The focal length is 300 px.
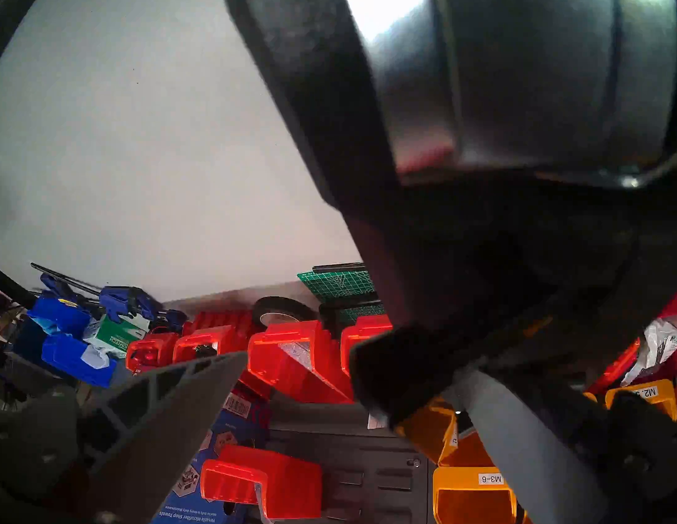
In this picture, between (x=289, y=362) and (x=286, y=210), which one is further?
(x=289, y=362)

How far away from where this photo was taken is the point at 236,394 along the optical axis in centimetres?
44.8

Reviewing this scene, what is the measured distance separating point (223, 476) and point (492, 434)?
15.99 inches

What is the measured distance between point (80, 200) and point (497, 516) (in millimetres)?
690

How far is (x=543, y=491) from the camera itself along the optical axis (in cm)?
6.0

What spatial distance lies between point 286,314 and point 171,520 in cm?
34.3

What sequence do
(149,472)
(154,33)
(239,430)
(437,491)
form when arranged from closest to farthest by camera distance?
(149,472)
(154,33)
(437,491)
(239,430)

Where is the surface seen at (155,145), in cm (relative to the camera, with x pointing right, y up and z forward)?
(-19.8, 12.7, 30.8)

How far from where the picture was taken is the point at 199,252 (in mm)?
456

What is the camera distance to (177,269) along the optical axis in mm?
501

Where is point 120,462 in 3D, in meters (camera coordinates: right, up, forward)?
(-0.047, -0.043, 0.054)

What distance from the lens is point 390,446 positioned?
421 millimetres

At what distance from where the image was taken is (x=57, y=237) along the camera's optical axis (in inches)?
18.34

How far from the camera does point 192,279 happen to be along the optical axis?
0.521m

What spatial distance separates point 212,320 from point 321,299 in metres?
0.241

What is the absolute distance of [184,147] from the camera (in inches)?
12.14

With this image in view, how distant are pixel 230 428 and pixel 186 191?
0.345m

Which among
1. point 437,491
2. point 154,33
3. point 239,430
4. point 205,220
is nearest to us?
point 154,33

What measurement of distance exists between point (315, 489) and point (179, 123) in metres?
0.500

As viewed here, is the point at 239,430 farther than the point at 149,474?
Yes

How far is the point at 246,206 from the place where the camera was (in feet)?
1.211

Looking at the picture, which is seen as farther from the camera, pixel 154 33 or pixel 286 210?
pixel 286 210

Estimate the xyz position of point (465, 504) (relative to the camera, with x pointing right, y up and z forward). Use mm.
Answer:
(157, -301, 319)
